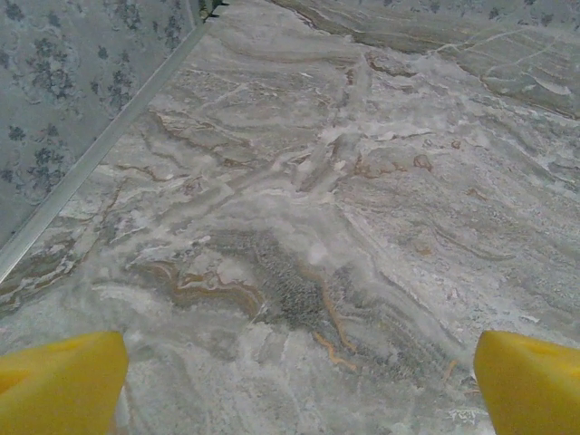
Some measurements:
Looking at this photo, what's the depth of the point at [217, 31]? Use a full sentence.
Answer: As far as I can tell, the point at [217, 31] is 374 mm from the camera.
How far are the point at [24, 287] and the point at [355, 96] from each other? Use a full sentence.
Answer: A string stretched from the point at [24, 287] to the point at [355, 96] would measure 279 mm.
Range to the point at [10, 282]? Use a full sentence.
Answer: From the lens, the point at [10, 282] is about 217 mm away.
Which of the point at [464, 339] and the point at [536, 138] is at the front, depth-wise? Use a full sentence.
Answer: Of the two, the point at [464, 339] and the point at [536, 138], the one nearest the camera is the point at [464, 339].
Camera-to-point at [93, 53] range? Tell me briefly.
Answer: The point at [93, 53] is at a depth of 327 mm.
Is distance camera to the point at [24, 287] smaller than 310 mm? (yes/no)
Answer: Yes
